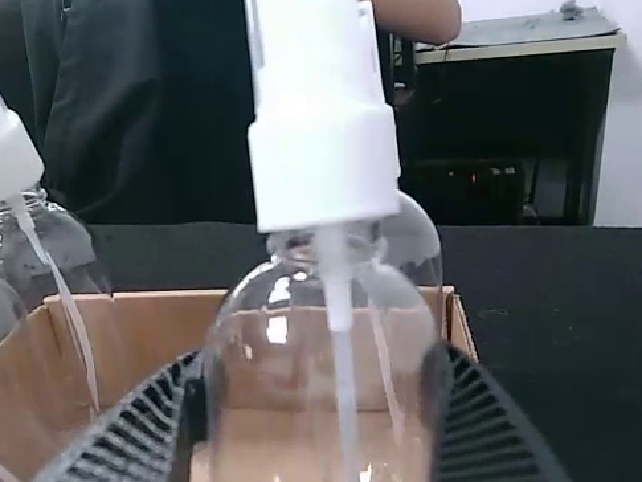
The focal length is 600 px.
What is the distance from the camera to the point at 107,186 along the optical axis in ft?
1.970

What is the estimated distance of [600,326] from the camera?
26.5 centimetres

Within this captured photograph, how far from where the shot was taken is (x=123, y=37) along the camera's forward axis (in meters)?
0.547

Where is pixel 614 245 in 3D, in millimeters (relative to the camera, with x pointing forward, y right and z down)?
(324, 153, 3)

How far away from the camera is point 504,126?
5.824 feet

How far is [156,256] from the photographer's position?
0.370 meters

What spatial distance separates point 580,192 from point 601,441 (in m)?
1.769

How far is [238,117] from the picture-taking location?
628mm

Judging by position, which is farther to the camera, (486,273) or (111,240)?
(111,240)

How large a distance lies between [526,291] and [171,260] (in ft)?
0.665

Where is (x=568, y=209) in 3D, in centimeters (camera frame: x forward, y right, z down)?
(187.0, 74.7, -9.3)

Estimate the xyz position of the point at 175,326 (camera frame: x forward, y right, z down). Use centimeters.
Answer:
(22.2, -5.5, 3.2)

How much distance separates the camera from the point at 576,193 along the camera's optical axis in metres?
1.839

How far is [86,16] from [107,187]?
0.160 m

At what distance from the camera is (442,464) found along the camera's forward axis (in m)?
0.091

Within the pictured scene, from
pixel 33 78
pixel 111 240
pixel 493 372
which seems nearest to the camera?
pixel 493 372

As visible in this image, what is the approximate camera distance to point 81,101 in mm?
569

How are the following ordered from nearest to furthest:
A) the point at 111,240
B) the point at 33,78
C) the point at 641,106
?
1. the point at 111,240
2. the point at 33,78
3. the point at 641,106

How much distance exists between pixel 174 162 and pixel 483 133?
134.1cm

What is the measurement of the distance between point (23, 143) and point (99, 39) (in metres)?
0.437

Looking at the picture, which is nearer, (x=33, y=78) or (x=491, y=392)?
(x=491, y=392)

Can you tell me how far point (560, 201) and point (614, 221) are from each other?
0.166 meters

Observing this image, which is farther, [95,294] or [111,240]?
[111,240]
